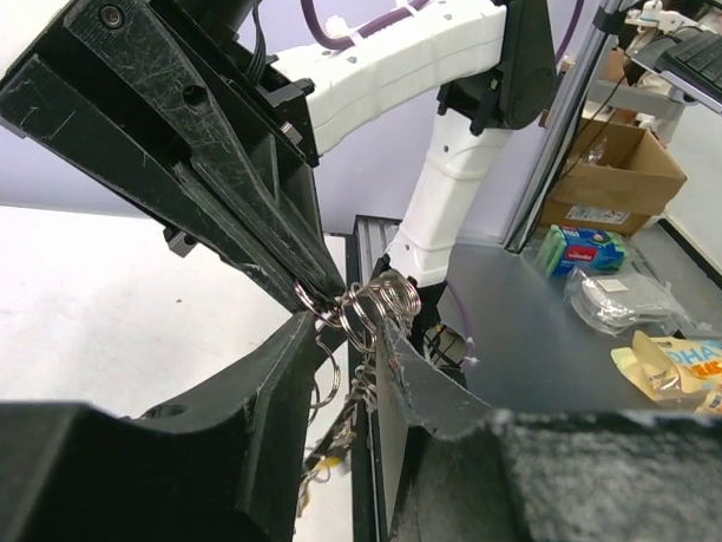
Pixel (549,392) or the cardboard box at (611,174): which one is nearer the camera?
pixel (549,392)
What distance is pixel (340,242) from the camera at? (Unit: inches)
roughly 32.5 inches
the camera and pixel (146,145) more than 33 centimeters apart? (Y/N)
N
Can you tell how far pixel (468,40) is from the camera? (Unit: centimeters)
roughly 34.6 centimeters
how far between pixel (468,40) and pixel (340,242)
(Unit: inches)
roughly 20.1 inches
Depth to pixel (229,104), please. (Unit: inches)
roughly 6.6 inches
